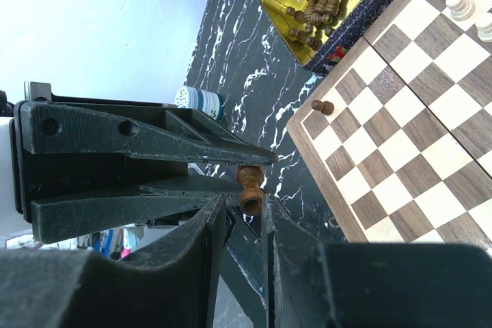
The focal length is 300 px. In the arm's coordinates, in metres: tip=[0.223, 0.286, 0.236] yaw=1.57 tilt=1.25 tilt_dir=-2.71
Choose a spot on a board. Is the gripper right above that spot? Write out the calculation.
Board: pixel (424, 153)
Going straight down, the gripper lands at: (249, 202)
Offset right in the picture ≈ 0.016 m
Offset up in the picture ≈ 0.047 m
Picture right, in the arm's axes = (cos(yaw), sin(yaw)) = (cos(1.57), sin(1.57)) = (0.001, 1.000)
Picture up, in the arm's axes = (-sin(yaw), cos(yaw)) = (-1.000, 0.001)
Move = offset right · picture right + offset up · picture up = 0.016 · (0.001, 1.000) + 0.047 · (-1.000, 0.001) = (-0.047, 0.016) m
New position = tip + move = (0.223, 0.286) + (-0.047, 0.016) = (0.176, 0.302) m
Distance to move = √((-0.047)² + 0.016²) = 0.050 m
Lined up (within 0.02 m)? 0.050 ≥ 0.02, so no
